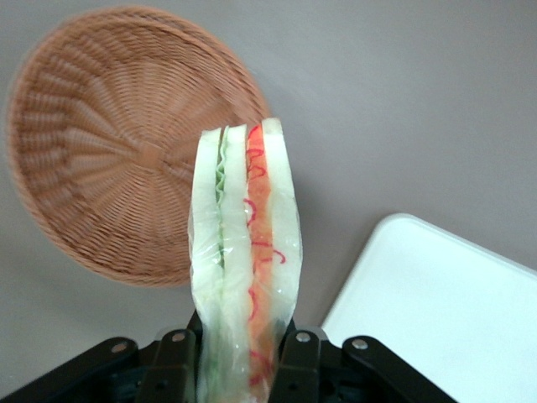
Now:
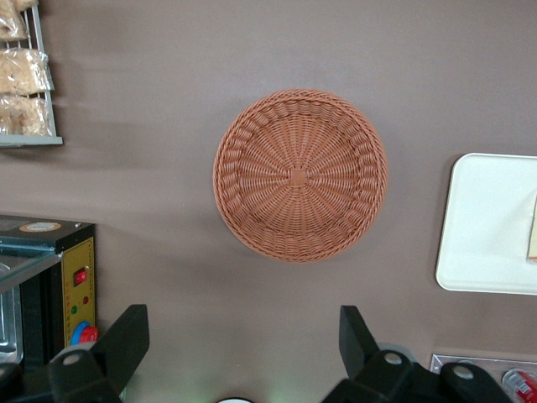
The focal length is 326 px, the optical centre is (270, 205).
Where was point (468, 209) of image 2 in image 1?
[377, 288]
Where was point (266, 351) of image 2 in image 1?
hidden
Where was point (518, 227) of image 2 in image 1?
[433, 334]
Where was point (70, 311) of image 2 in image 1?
out of view
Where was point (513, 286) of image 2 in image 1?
out of view
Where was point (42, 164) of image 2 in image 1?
out of view
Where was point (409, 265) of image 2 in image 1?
hidden
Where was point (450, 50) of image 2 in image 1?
[433, 55]
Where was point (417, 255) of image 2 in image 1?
hidden
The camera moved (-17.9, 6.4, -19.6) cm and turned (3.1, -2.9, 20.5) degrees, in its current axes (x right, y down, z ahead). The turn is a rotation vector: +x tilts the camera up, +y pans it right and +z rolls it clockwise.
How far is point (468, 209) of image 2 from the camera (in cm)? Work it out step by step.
In image 1: (377, 288)
Lens distortion: small
Corrected for the turn = (377, 288) rotated by (-3.1, 2.9, -20.5) degrees = (423, 261)
Parallax in y = 261 - 209 = 52 px
Pixels from centre = 261 - 205 = 56 px
Depth = (focal length * move down - pixels from centre * move ahead) / parallax = (326 * 6.4 - 56 * (-19.6)) / 52 = (2086.4 - (-1097.6)) / 52 = 3184 / 52 = 61.2 cm
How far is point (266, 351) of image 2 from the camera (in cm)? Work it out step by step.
In image 1: hidden, so can't triangulate
Estimated depth: about 67.2 cm
